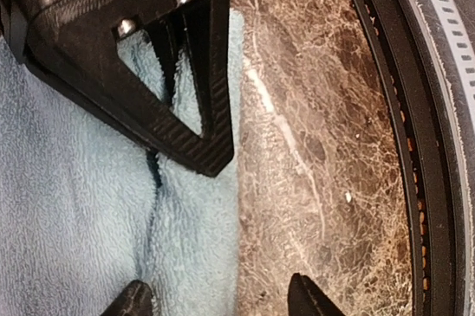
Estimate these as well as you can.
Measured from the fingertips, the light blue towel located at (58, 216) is 7 cm away.
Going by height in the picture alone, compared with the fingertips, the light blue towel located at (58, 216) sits higher.
